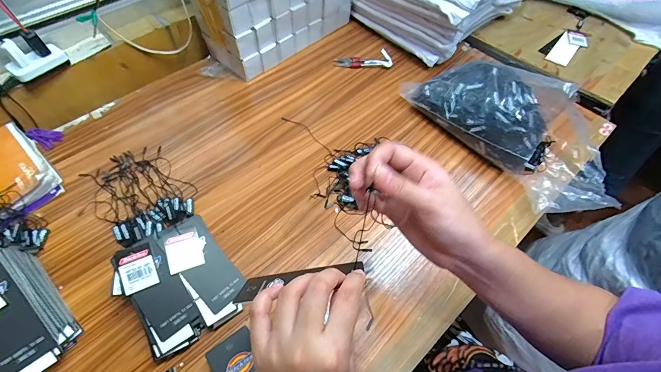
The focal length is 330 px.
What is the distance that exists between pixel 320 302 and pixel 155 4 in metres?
0.626

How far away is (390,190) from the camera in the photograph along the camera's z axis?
0.824 feet

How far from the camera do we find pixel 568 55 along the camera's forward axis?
0.653 metres

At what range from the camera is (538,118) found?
0.508m

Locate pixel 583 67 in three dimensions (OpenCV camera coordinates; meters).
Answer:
(0.479, -0.224, 0.620)

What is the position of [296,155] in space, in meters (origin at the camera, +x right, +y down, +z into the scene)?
(-0.053, -0.048, 0.512)

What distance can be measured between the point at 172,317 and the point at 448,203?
309 millimetres

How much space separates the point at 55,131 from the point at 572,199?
0.766 m

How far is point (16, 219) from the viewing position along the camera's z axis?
1.404 ft

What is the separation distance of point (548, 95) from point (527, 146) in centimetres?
9.2

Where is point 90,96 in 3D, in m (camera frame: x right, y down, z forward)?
(-0.406, -0.152, 0.554)

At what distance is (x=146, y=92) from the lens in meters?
0.584

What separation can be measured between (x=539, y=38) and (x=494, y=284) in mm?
645

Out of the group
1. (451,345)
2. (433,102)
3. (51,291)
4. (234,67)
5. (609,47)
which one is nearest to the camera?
(51,291)

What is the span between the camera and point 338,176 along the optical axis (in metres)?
0.481

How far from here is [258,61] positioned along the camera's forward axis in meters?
0.584

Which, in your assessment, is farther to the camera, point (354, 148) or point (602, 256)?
point (602, 256)

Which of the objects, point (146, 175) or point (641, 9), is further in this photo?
point (641, 9)

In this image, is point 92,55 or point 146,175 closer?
point 146,175

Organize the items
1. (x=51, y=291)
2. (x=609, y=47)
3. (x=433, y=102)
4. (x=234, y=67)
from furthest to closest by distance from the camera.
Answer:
(x=609, y=47), (x=234, y=67), (x=433, y=102), (x=51, y=291)

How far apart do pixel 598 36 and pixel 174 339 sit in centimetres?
92.3

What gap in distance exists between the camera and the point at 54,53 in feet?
1.606

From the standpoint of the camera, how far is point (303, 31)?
2.044ft
